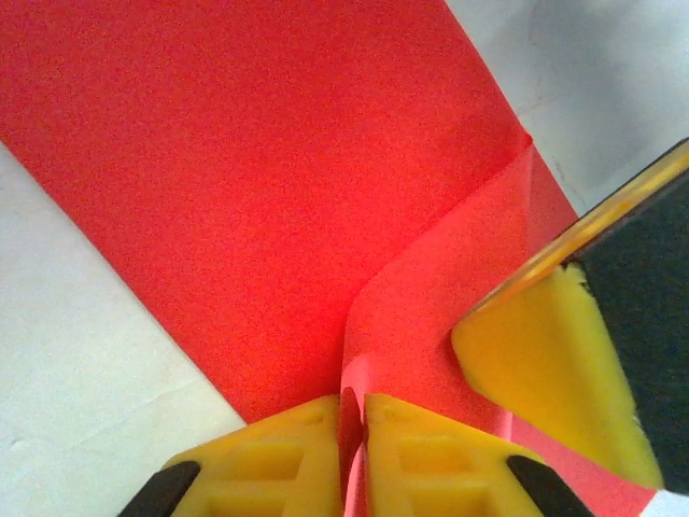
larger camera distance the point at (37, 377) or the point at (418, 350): point at (418, 350)
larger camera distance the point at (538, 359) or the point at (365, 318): point at (365, 318)
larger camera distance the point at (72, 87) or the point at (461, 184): point at (461, 184)
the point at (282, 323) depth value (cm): 9
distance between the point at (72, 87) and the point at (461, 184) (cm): 9
